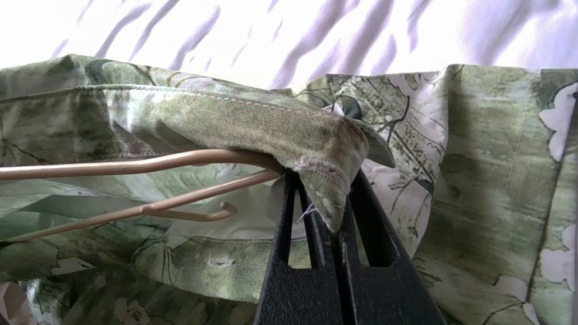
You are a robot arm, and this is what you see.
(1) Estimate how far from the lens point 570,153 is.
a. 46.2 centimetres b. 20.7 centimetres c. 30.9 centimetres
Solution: b
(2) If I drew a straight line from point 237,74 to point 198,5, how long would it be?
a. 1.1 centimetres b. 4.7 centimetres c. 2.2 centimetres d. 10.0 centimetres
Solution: d
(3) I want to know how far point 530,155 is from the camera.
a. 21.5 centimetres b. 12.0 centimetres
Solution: a
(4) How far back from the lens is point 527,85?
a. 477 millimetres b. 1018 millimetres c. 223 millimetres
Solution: c
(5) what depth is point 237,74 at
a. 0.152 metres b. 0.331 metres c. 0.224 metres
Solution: b
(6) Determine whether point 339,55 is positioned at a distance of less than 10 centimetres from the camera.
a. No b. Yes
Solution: a
